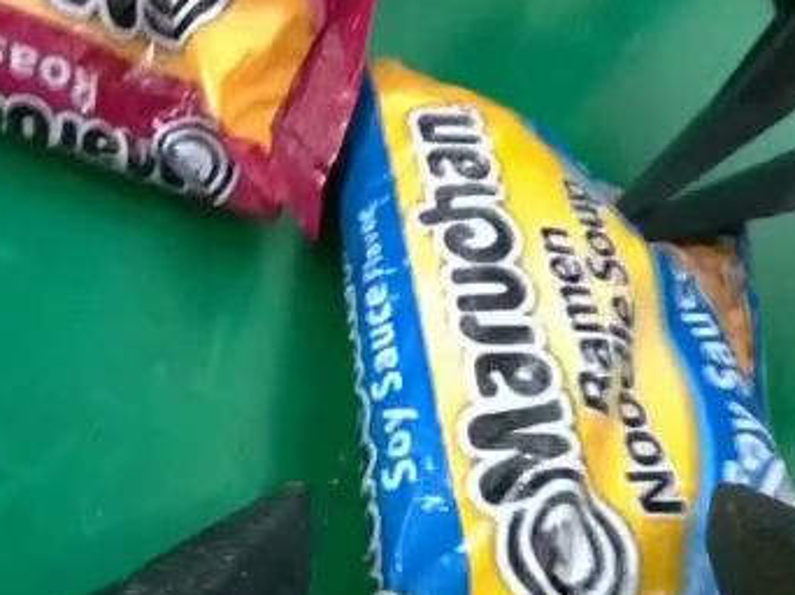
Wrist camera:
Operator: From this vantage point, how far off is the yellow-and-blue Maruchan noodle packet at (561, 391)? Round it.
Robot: 4 inches.
